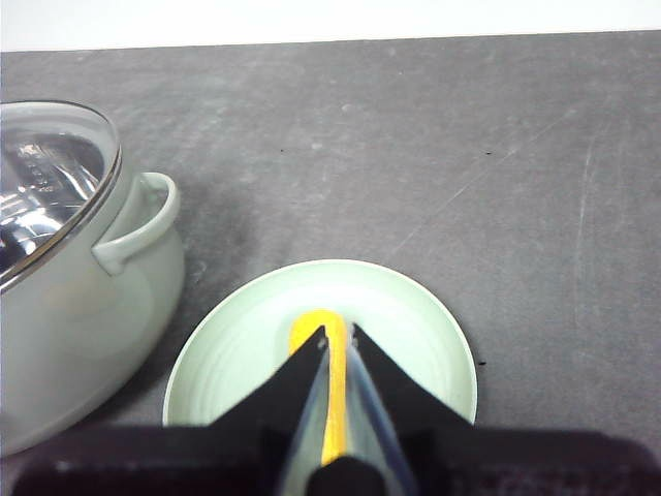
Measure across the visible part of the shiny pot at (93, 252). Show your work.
True size: about 21.7 cm
Edges: (91, 110), (91, 409)
Apparent size = 409 - 110 = 299 px
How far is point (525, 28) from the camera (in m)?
0.67
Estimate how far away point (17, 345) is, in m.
0.25
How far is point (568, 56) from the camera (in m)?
0.61
